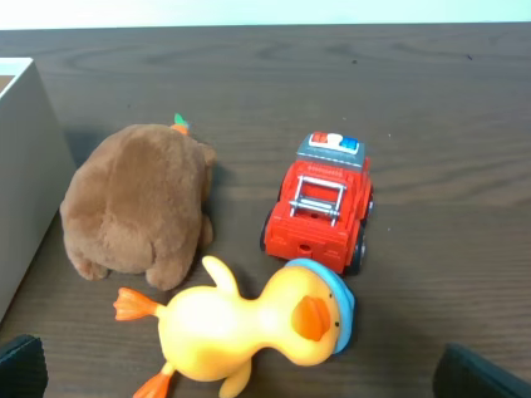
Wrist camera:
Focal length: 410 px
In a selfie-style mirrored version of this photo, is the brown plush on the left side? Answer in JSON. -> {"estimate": "no"}
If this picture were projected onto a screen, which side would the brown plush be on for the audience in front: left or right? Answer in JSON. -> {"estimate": "left"}
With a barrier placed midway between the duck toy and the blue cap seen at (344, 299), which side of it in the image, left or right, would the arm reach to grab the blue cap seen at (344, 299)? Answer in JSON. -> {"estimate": "right"}
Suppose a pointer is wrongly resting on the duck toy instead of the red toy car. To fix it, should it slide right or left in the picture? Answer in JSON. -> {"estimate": "right"}
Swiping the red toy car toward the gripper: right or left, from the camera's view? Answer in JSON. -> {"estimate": "left"}
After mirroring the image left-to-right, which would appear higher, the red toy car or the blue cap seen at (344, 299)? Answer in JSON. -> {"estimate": "the red toy car"}
